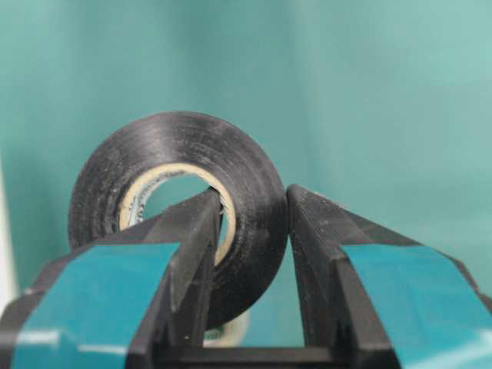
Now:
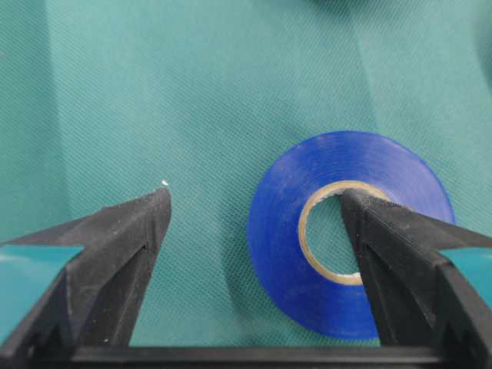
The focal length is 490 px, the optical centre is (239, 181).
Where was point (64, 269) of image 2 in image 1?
on the gripper
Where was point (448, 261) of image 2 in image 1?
on the gripper
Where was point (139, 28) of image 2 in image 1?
out of view
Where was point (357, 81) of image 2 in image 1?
out of view
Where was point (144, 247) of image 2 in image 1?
on the gripper
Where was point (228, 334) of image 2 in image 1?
out of view
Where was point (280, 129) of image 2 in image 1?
out of view
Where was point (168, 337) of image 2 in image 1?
out of view
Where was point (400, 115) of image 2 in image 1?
out of view
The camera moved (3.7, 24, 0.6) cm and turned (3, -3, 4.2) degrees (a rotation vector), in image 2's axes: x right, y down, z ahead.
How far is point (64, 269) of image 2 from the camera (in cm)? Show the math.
Same point in image 1: it moves with the camera, so can't triangulate
Depth ≈ 9.5 cm
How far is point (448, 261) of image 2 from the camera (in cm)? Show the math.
Same point in image 1: it moves with the camera, so can't triangulate
Depth ≈ 9.8 cm
